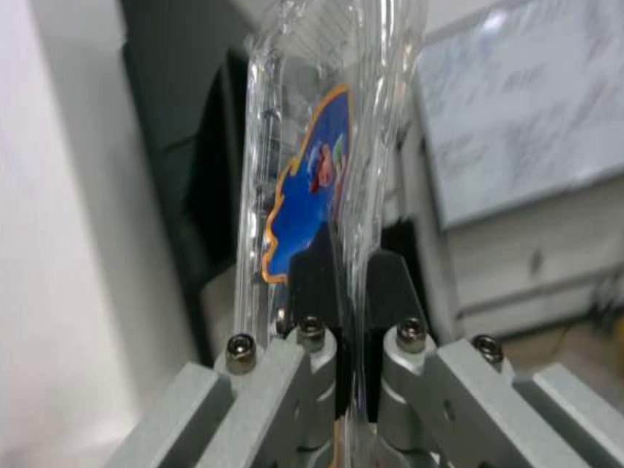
| pixel [618, 233] camera depth | 7.5ft |
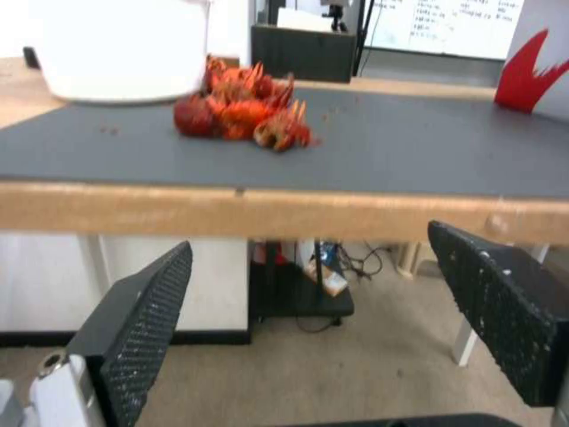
| pixel [24, 90] camera depth | 1.2ft |
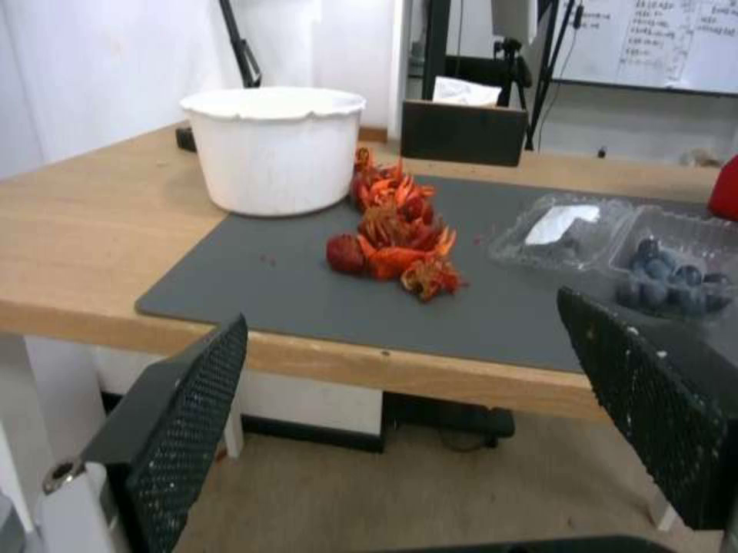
| pixel [684, 40] camera depth | 7.0ft |
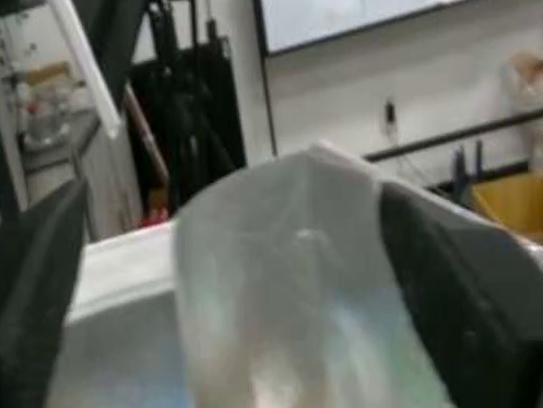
| pixel [357, 132] camera depth | 8.8ft |
